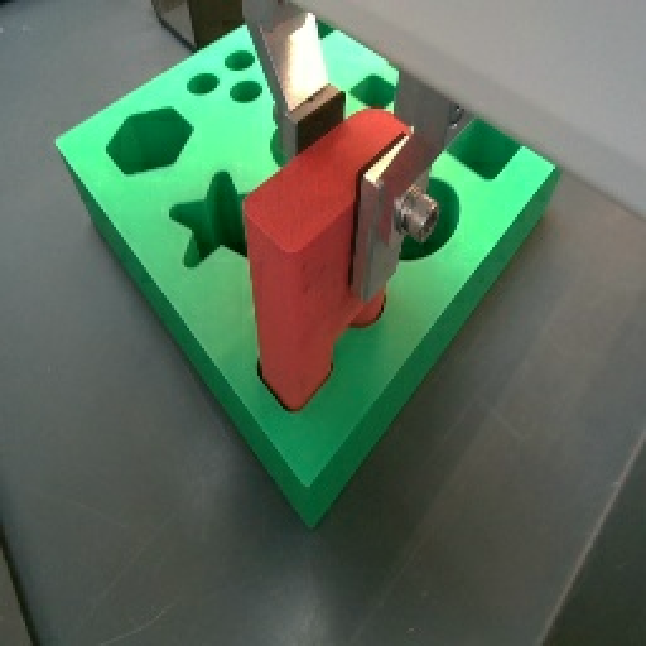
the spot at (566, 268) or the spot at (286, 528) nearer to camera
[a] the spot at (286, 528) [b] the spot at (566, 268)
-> a
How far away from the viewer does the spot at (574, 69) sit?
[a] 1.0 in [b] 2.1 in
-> b
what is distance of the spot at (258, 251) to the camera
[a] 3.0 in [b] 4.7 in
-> b
